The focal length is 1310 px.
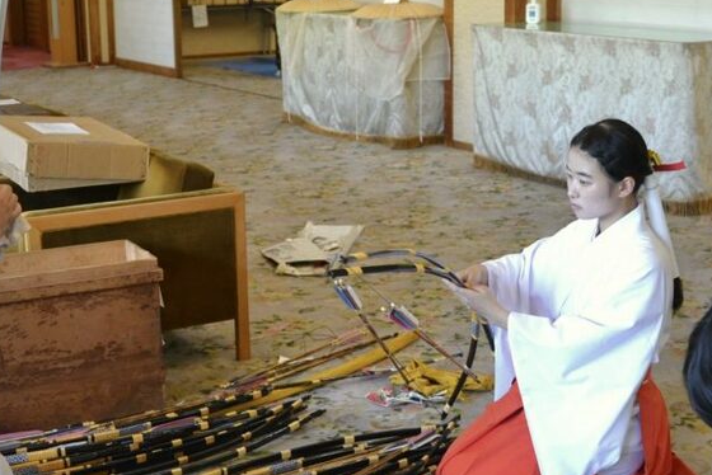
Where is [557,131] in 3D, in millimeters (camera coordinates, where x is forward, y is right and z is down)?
(7331, 1122, -590)

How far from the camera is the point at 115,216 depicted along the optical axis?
420 centimetres

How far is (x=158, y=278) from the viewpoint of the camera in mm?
3881

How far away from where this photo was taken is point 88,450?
352cm

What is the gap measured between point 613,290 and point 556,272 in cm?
27

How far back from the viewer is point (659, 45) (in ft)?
21.3

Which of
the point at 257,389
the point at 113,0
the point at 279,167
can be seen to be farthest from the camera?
the point at 113,0

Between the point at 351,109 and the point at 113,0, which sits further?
the point at 113,0

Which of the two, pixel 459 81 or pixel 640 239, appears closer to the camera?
pixel 640 239

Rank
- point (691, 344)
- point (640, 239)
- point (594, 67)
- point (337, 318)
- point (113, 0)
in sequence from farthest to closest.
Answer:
1. point (113, 0)
2. point (594, 67)
3. point (337, 318)
4. point (640, 239)
5. point (691, 344)

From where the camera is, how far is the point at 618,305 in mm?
3035

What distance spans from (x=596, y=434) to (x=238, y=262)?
1724 mm

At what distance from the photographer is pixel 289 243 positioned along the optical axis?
235 inches

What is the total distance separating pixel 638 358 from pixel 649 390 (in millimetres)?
199

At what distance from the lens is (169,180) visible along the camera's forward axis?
15.0 feet

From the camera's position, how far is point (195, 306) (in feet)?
14.4

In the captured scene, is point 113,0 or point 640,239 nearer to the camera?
point 640,239

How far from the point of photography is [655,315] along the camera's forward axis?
3037 millimetres

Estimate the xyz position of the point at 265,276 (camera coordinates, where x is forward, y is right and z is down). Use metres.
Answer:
(5.57, -0.39, 0.17)

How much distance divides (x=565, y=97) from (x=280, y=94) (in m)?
4.98

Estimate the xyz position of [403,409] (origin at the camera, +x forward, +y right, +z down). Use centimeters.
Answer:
(398, 15, 53)

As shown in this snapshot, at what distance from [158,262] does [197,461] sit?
97 cm

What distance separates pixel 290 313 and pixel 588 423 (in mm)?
2125
